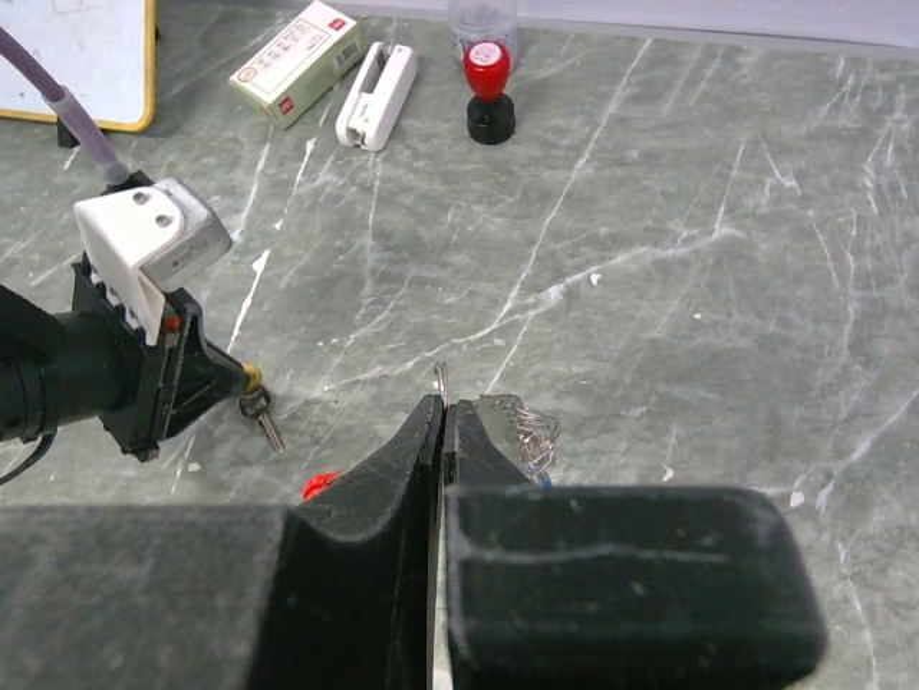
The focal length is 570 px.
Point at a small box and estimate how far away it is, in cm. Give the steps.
Position in the image: (320, 43)
Edge pixels: (277, 36), (328, 89)
Apparent size = √((328 − 277)² + (89 − 36)²) = 74 px
Actual size ≈ 6.1 cm
Distance from the camera = focal length × actual size ÷ apparent size = 570 × 6.1 ÷ 74 = 47.0 cm
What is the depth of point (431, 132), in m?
0.486
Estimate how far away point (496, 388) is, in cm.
39.2
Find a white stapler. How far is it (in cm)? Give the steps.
Position in the image: (388, 72)
Edge pixels: (354, 146), (400, 45)
Apparent size = √((400 − 354)² + (146 − 45)²) = 111 px
Actual size ≈ 9.9 cm
Distance from the camera = focal length × actual size ÷ apparent size = 570 × 9.9 ÷ 111 = 50.8 cm
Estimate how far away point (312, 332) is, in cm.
42.2
